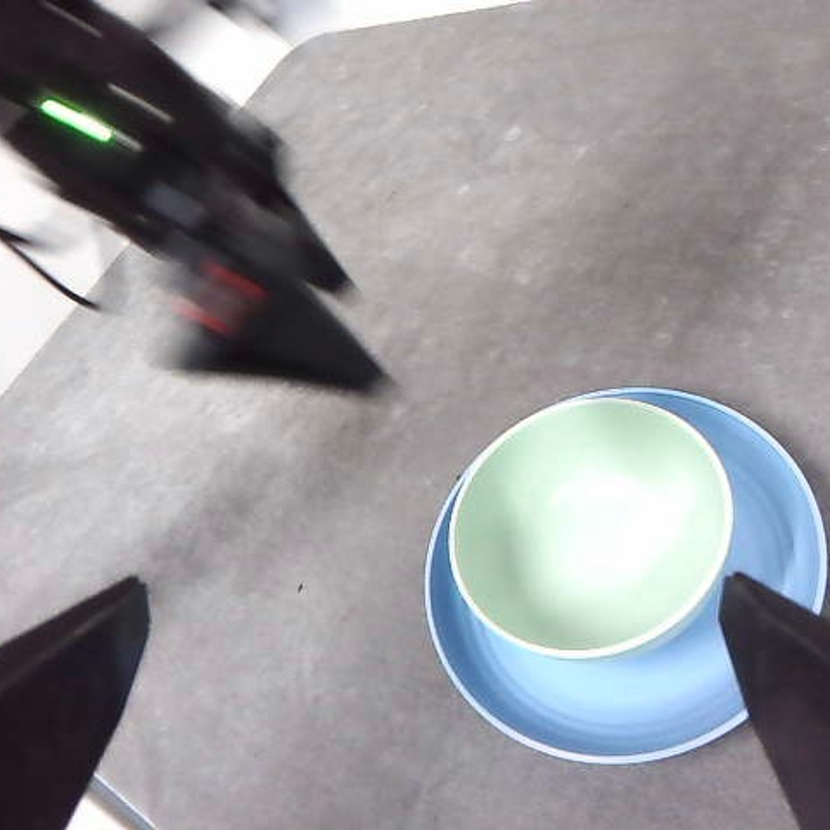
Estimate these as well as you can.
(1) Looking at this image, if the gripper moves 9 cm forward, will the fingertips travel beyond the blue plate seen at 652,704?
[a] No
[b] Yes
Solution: a
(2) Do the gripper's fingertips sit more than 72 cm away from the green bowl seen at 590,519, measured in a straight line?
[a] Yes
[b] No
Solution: b
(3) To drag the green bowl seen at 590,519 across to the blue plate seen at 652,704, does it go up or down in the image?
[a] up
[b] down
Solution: b
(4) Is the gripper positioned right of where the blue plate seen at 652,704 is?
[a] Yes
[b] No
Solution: b
